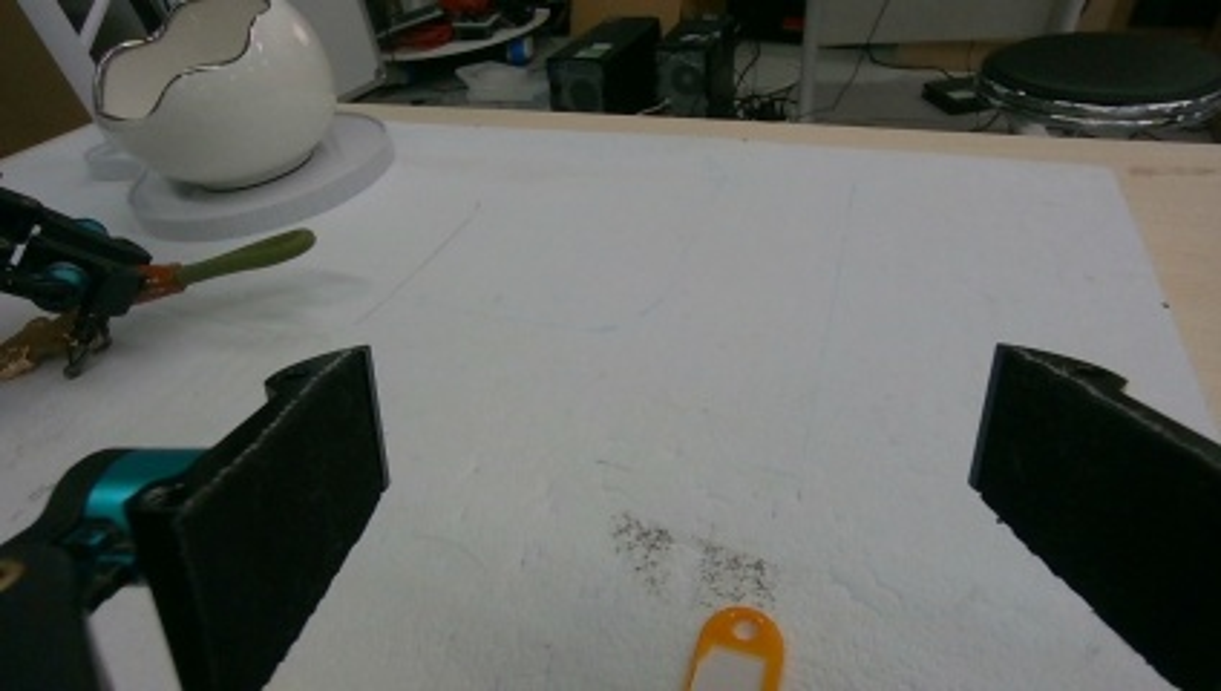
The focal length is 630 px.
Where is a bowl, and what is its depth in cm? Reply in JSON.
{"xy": [214, 93], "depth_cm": 33.1}
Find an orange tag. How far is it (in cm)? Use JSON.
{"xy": [738, 649], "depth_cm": 16.1}
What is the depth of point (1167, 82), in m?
0.830
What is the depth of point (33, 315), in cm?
32.5
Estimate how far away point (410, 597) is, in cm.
18.3
